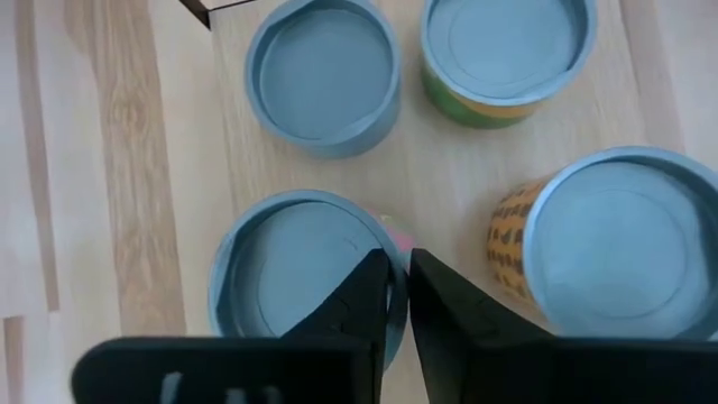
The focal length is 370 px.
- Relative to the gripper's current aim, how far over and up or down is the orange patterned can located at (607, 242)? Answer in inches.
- Needs 2.5 inches to the right and 0.2 inches up to point at the orange patterned can located at (607, 242).
